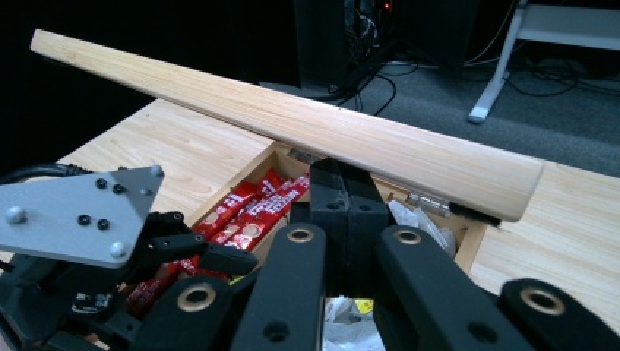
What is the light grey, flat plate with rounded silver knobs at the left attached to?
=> A black mechanical arm
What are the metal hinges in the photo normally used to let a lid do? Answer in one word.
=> Pivot
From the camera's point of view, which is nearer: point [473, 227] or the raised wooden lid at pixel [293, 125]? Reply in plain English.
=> That's the raised wooden lid at pixel [293, 125].
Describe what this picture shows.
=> A black robotic gripper reaches toward an open wooden box holding red-wrapped packets and clear plastic packaging, set on a light wood table.
